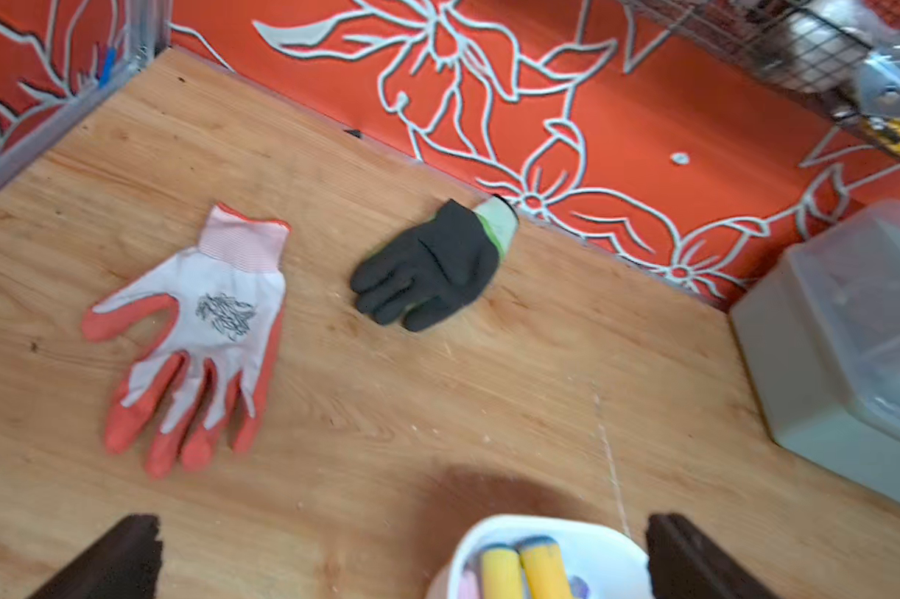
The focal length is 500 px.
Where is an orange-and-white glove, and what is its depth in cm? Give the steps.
Position in the image: (219, 284)
Edges: (161, 476), (191, 248)
Apparent size = √((191 − 161)² + (476 − 248)²) = 230 px
Actual size ≈ 15.8 cm
Depth = focal length × actual size ÷ apparent size = 500 × 15.8 ÷ 230 = 34.3 cm
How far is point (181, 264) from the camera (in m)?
0.377
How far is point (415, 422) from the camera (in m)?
0.386
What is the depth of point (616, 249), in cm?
65.4
